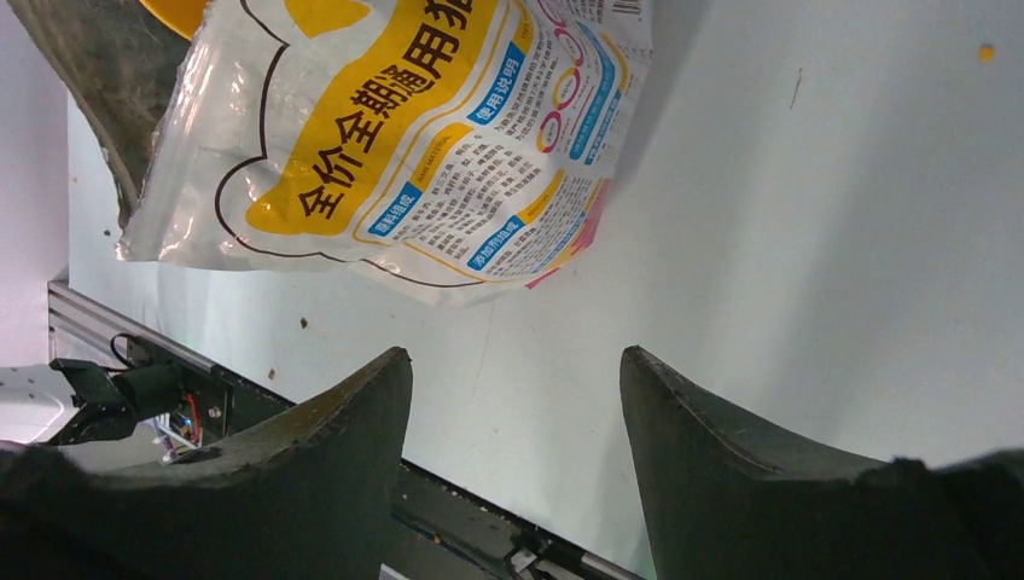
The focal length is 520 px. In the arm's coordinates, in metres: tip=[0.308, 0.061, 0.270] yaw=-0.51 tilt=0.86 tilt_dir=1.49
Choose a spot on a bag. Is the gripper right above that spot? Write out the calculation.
Bag: pixel (393, 132)
Spot straight below the gripper: (673, 274)
Error right in the image ≈ -0.059 m
Error up in the image ≈ 0.070 m
Image right, in the arm's axes = (cos(yaw), sin(yaw)) = (cos(-0.51), sin(-0.51)) = (0.873, -0.488)
Image up, in the arm's axes = (-sin(yaw), cos(yaw)) = (0.488, 0.873)
Move = error right * image right + error up * image up = -0.059 * (0.873, -0.488) + 0.070 * (0.488, 0.873) = (-0.017, 0.090) m
Target = tip + move = (0.308, 0.061) + (-0.017, 0.090) = (0.291, 0.151) m
Length of the move = sqrt((-0.017)^2 + 0.090^2) = 0.092 m
Lined up (within 0.02 m)? 0.092 >= 0.02, so no
